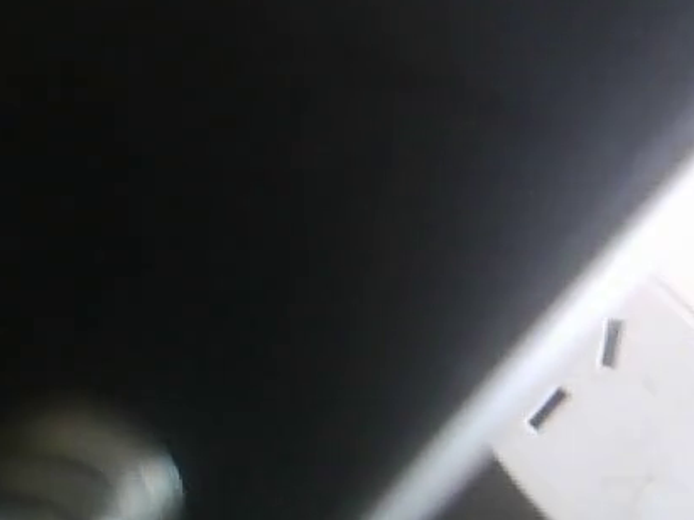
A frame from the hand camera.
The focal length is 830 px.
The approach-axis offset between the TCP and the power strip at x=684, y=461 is 0.8 in.
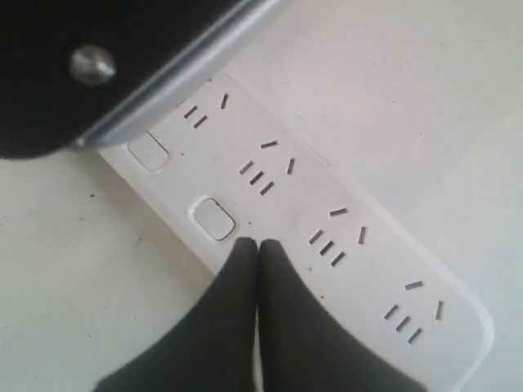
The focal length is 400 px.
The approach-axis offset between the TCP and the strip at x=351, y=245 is 2.4 in.
